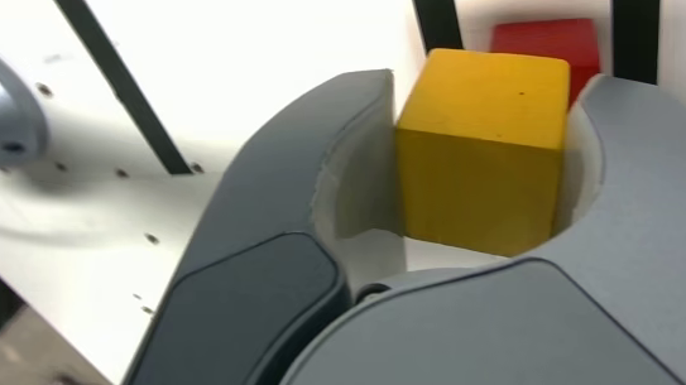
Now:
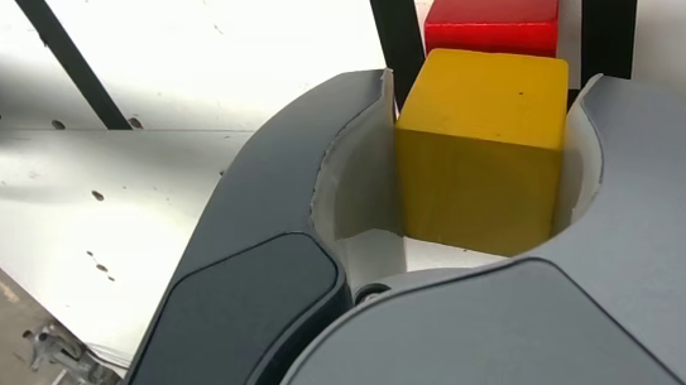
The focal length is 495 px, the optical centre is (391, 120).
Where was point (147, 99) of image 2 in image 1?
[211, 146]
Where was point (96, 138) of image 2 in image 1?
[157, 184]
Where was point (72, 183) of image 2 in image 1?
[127, 228]
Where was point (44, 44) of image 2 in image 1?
[119, 102]
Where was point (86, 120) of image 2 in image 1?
[149, 168]
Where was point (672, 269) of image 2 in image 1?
on the gripper
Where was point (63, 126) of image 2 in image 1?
[126, 175]
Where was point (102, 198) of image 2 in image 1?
[158, 242]
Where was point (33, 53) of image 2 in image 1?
[106, 111]
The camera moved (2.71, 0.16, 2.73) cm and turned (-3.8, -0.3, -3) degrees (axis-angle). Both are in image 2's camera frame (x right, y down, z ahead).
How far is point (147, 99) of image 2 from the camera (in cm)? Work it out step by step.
Same point in image 1: (211, 146)
Lens distortion: small
With the camera's turn undone = (211, 146) rotated by (3.8, 0.3, 3) degrees = (214, 104)
Parallax in x = 214 - 147 = 67 px
Pixels from centre = 214 - 391 = -177 px
Depth = (focal length * move right - pixels from centre * move ahead) / parallax = (495 * 2.71 - (-177) * 2.73) / 67 = (1341.45 - (-483.21)) / 67 = 1824.66 / 67 = 27.2 cm
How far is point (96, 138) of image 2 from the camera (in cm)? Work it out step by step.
Same point in image 1: (157, 184)
Lens distortion: small
With the camera's turn undone = (157, 184) rotated by (3.8, 0.3, 3) degrees = (159, 139)
Parallax in x = 159 - 96 = 63 px
Pixels from centre = 159 - 391 = -232 px
Depth = (focal length * move right - pixels from centre * move ahead) / parallax = (495 * 2.71 - (-232) * 2.73) / 63 = (1341.45 - (-633.36)) / 63 = 1974.81 / 63 = 31.3 cm
